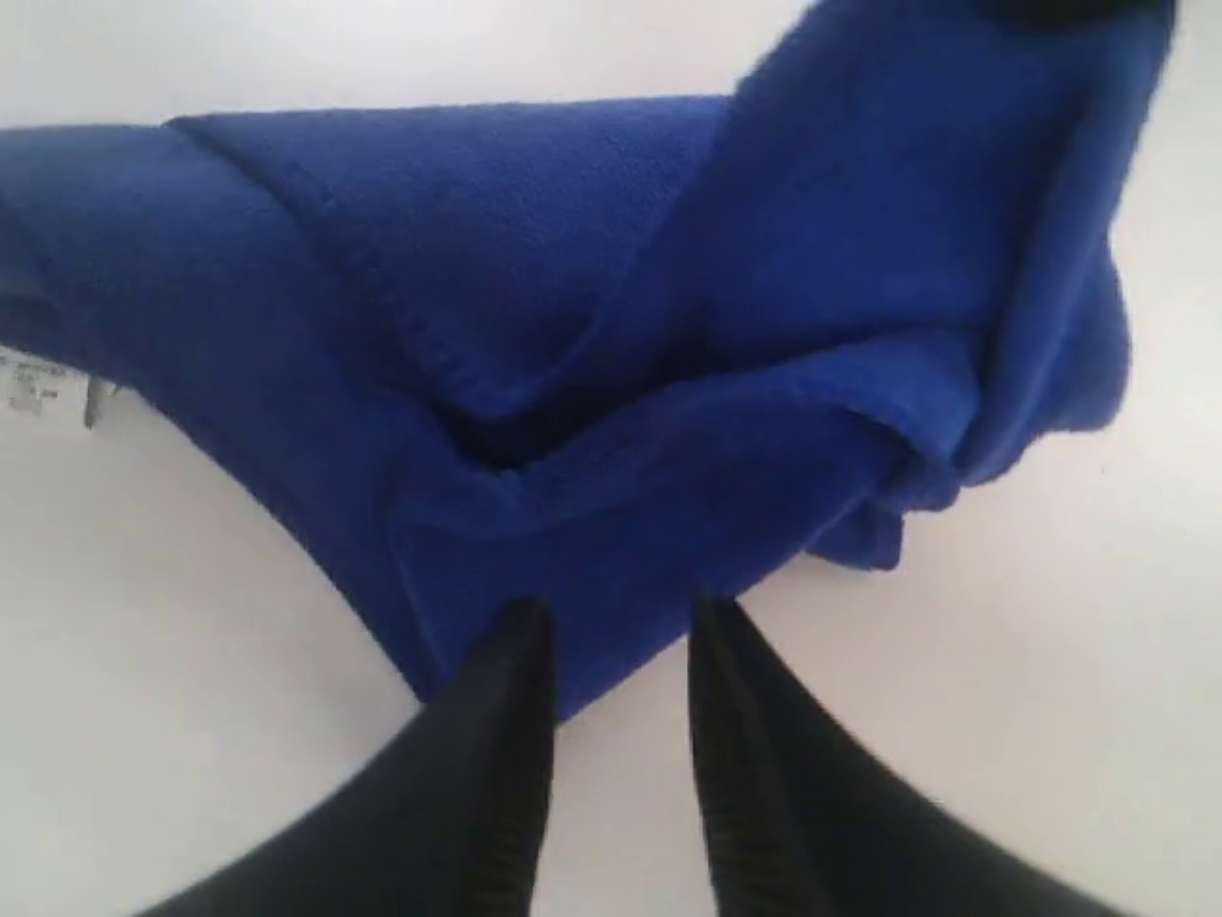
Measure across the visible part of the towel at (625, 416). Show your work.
Physical size ≈ 11.3 cm
Opposite edges: (576, 103), (662, 648)
Size in the image = sqrt((662 - 576)^2 + (648 - 103)^2) = 552 px
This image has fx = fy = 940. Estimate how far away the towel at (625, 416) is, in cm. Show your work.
Depth = focal length * physical size / size in the image = 940 * 11.3 / 552 = 19.2 cm
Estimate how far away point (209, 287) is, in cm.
17.2
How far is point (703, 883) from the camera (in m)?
0.192
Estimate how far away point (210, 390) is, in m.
0.178
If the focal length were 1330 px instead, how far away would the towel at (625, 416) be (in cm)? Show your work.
Depth = focal length * physical size / size in the image = 1330 * 11.3 / 552 = 27.2 cm
